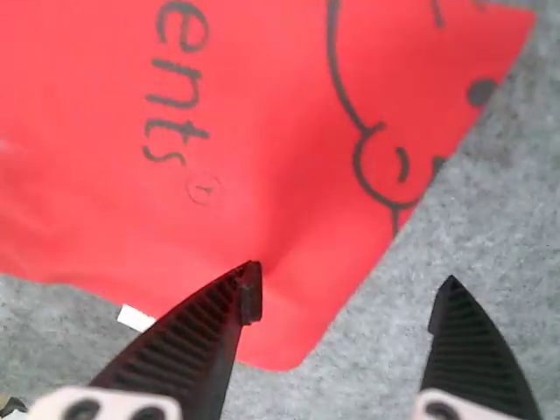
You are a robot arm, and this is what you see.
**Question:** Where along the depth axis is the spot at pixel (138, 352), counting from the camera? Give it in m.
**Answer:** 0.087m

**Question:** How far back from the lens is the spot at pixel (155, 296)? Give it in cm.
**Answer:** 17.2cm

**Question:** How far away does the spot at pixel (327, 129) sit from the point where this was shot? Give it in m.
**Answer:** 0.130m

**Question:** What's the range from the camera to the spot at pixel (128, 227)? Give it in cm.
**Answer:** 15.2cm

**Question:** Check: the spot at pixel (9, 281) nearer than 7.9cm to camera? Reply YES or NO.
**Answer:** NO

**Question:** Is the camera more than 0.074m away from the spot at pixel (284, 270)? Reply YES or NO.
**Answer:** YES

